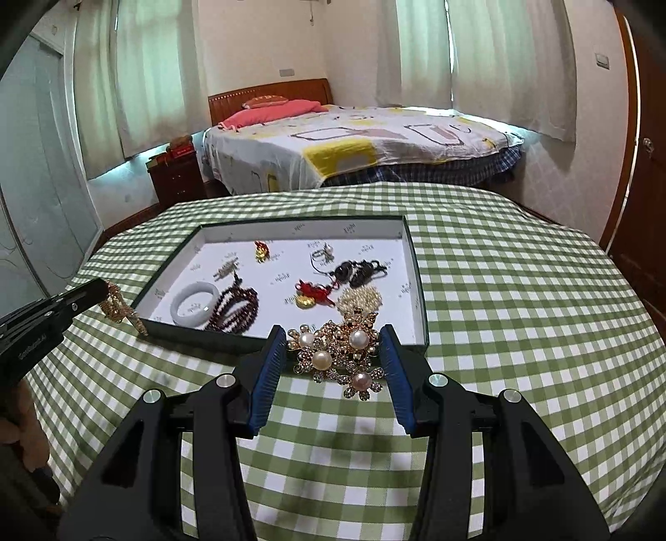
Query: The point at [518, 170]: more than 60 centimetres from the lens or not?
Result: Yep
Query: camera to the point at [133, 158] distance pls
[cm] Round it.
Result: 171 centimetres
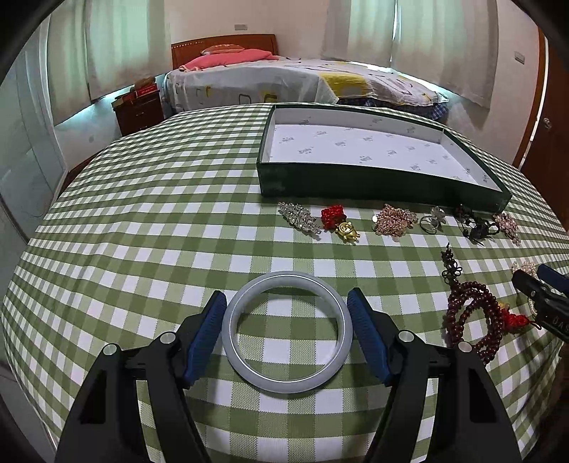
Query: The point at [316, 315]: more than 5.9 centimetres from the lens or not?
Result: Yep
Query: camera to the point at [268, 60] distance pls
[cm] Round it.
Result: 161 centimetres
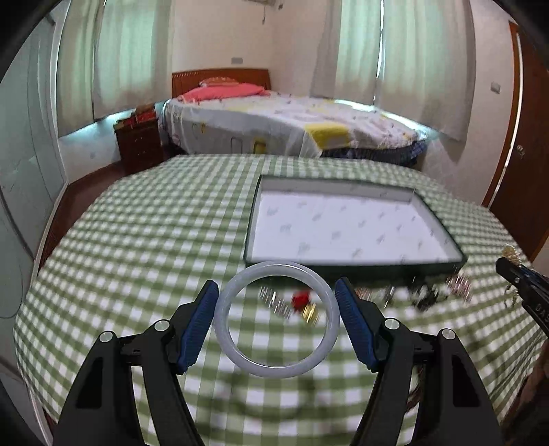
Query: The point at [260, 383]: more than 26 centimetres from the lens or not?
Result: Nope
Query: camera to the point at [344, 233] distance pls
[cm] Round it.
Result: 31 centimetres
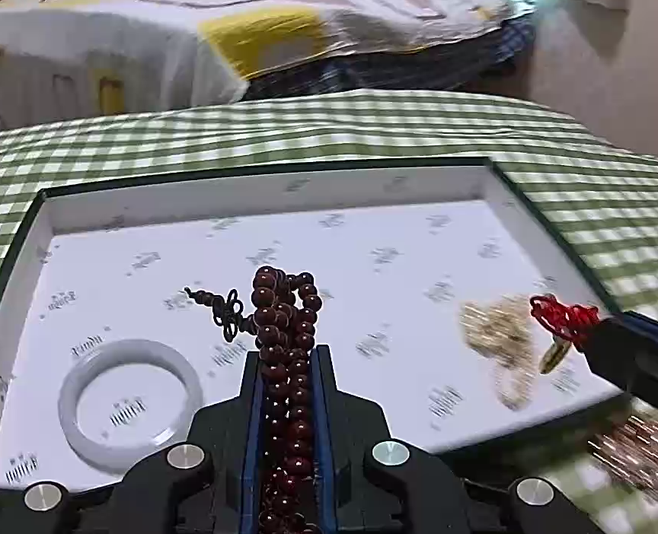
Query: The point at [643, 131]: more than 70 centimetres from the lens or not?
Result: Yep
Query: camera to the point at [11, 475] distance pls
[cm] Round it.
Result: 16 centimetres
